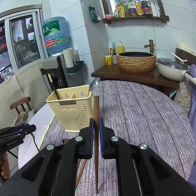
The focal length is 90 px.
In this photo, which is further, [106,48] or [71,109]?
[106,48]

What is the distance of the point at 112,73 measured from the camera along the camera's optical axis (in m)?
0.78

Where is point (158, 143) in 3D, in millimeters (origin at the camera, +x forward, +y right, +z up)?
(224, 195, -146)

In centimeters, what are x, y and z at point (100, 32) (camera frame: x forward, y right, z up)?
(84.7, 2.6, 73.1)

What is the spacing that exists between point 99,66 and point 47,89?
0.67 metres

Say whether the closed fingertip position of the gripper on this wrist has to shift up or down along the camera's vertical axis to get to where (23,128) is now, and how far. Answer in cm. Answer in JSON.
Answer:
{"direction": "down", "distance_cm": 3.6}

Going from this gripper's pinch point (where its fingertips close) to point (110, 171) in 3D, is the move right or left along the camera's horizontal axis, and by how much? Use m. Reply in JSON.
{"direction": "right", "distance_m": 0.035}

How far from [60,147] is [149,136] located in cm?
29.4

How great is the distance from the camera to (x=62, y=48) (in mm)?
752

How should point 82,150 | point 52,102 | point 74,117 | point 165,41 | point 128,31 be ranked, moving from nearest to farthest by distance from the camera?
point 82,150 → point 52,102 → point 74,117 → point 165,41 → point 128,31

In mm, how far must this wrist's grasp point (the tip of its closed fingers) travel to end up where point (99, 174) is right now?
182

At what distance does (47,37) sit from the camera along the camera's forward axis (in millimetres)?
633

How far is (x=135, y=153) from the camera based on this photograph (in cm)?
6.0

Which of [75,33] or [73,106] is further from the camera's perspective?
[75,33]

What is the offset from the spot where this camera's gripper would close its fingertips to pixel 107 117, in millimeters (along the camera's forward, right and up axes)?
(239, 41, -42)

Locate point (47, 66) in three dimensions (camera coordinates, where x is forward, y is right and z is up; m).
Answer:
(0.792, -0.506, 0.321)

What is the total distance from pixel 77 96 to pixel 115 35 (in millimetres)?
1009

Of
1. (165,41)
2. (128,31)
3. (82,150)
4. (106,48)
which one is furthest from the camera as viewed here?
(106,48)

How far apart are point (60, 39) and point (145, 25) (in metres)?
0.89

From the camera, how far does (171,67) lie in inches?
17.91

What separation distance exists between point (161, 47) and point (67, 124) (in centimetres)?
110.5

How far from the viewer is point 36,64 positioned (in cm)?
81.1

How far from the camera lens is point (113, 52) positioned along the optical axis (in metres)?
1.01

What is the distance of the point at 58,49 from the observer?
0.74 m

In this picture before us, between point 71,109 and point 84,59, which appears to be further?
point 84,59

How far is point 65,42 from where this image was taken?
2.422 ft

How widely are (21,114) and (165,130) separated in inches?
41.33
